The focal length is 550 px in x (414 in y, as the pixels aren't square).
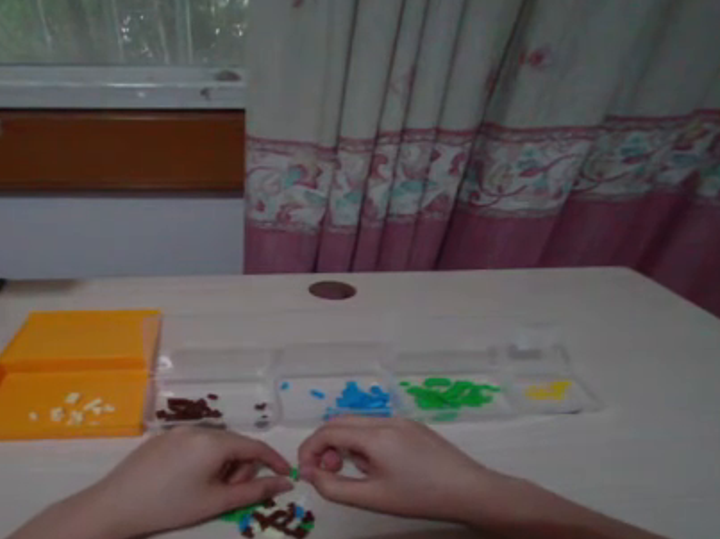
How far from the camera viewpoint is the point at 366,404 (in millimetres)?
423

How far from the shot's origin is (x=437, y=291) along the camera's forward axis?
65.1 cm

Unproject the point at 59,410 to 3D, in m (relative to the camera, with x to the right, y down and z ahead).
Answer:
(-0.227, 0.140, 0.370)

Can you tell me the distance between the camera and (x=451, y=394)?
451mm

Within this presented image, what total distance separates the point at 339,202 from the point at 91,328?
15.79 inches

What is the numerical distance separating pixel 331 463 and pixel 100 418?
18.2 centimetres

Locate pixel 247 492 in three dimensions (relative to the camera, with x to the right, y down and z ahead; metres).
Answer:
(-0.064, 0.172, 0.291)

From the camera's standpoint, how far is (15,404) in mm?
368

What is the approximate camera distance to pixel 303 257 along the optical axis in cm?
81.7

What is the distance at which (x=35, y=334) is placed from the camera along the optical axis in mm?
457

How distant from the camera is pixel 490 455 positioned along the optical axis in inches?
15.41

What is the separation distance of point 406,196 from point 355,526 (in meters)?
0.594

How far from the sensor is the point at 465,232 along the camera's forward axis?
0.902m

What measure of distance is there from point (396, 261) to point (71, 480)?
0.634m

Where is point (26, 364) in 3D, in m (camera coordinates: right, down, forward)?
(-0.280, 0.104, 0.414)

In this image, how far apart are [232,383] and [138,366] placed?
0.283ft

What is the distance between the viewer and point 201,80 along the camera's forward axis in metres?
0.791

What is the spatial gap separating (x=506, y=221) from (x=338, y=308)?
402 millimetres
